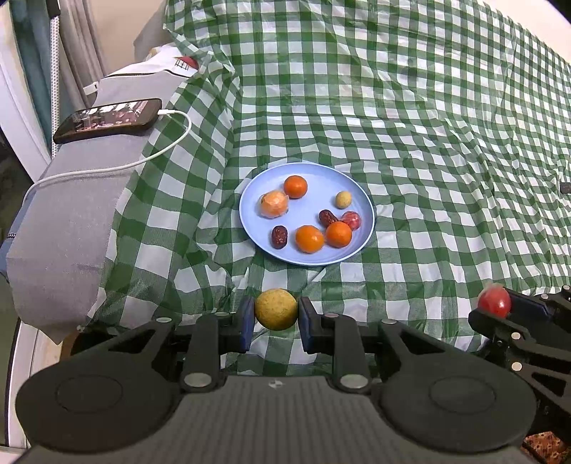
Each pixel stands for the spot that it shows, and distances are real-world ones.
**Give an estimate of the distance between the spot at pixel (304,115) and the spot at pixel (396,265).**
415 mm

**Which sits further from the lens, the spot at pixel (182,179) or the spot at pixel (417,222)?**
the spot at pixel (417,222)

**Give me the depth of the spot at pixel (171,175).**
317 mm

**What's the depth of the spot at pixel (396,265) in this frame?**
357 mm

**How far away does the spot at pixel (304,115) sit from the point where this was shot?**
582 mm

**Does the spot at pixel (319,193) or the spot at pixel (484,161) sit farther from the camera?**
the spot at pixel (484,161)

